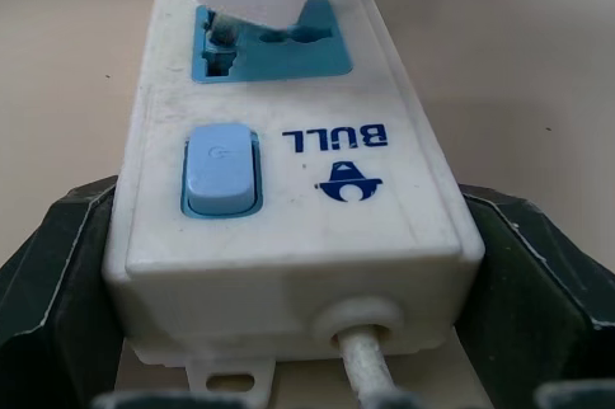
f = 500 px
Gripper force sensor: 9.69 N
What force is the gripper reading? 9.69 N
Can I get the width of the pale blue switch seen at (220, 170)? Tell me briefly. Edge to edge, the pale blue switch seen at (220, 170) spans 11mm.
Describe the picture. A white BULL power strip with a pale blue switch, a blue socket area and a white cable sits between two dark gripper jaws above a plain beige surface.
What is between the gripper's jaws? a white power strip
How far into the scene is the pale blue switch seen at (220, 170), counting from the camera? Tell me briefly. The pale blue switch seen at (220, 170) is at a depth of 77mm.
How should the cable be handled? gently, without yanking or sharply bending it
